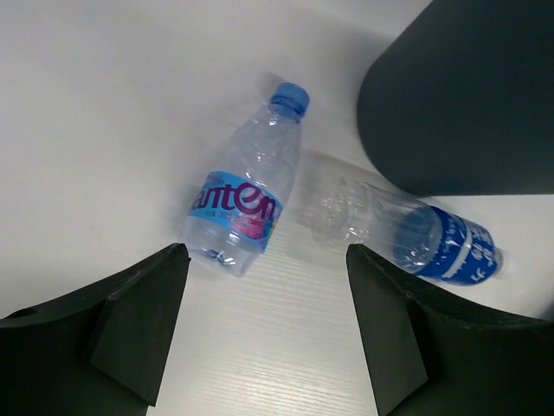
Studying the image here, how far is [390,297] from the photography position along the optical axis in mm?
93

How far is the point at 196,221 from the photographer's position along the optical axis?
229mm

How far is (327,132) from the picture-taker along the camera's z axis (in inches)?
12.53

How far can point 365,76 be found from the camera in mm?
320

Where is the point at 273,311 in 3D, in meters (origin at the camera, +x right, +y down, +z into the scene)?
(-0.005, 0.088, 0.301)

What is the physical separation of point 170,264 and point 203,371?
195 mm

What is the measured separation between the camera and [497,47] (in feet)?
0.53

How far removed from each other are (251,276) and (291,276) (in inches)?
1.43

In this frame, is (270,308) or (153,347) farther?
(270,308)

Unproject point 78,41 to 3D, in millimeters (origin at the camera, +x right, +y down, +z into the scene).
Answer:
(-162, -138, 269)

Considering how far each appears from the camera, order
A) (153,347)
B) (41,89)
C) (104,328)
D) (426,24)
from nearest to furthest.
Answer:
1. (104,328)
2. (153,347)
3. (426,24)
4. (41,89)

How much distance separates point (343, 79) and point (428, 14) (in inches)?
4.25

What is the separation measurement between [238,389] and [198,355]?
4.7 centimetres

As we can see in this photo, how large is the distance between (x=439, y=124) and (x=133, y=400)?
219 mm

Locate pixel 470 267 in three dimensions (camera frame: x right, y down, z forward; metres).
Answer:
(0.162, 0.046, 0.284)

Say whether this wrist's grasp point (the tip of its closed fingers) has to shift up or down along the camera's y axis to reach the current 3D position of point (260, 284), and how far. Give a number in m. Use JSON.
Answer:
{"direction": "down", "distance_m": 0.047}

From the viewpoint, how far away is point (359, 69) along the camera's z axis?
0.33m

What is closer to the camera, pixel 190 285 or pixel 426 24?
pixel 426 24

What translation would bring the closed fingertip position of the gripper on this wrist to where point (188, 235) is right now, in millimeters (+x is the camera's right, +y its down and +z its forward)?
(-58, -1, 86)

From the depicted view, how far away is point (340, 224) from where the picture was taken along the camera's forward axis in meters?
0.26

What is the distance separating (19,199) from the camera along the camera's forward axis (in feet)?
0.84

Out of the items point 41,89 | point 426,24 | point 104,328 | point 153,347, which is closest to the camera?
point 104,328

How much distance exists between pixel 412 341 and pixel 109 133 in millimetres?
274

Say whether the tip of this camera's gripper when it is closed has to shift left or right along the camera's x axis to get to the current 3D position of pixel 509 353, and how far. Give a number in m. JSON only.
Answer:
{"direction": "right", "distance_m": 0.039}

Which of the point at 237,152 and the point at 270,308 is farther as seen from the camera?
the point at 270,308

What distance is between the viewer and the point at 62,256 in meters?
0.26

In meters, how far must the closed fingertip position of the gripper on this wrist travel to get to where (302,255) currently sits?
0.16
